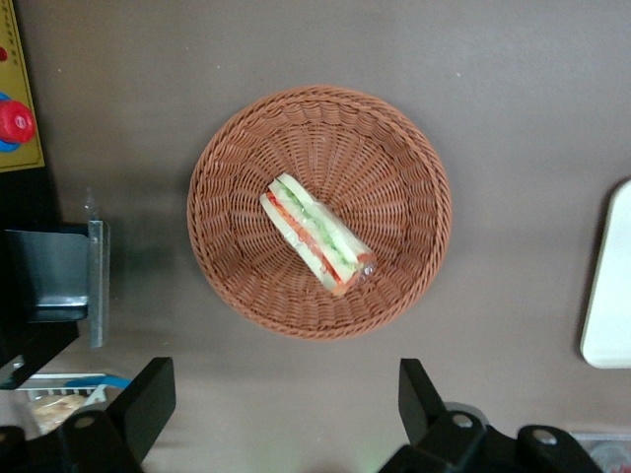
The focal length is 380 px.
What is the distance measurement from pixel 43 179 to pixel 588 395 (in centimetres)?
78.7

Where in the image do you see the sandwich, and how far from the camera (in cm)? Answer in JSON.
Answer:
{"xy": [317, 235], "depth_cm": 38.8}

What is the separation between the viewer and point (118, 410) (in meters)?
0.113

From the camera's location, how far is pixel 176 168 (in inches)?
18.29

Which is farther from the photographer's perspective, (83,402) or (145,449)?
(83,402)

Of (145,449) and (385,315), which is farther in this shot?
(385,315)

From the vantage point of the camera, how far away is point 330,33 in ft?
1.348

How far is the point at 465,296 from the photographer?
509 mm

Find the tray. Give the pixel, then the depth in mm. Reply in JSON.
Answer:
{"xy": [611, 286], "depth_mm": 494}

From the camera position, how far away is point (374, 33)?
1.344 feet

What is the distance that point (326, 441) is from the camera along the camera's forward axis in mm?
601

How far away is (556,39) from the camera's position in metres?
0.406

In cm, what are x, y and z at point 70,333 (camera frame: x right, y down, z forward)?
(-32.7, 12.1, 50.1)

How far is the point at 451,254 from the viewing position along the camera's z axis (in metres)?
0.490

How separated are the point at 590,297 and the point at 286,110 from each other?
1.506 feet

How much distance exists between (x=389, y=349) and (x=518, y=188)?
0.270 metres

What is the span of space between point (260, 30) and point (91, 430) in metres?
0.418

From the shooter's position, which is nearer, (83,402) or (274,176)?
(274,176)

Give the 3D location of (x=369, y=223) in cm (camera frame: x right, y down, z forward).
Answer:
(6.1, -2.2, 46.0)
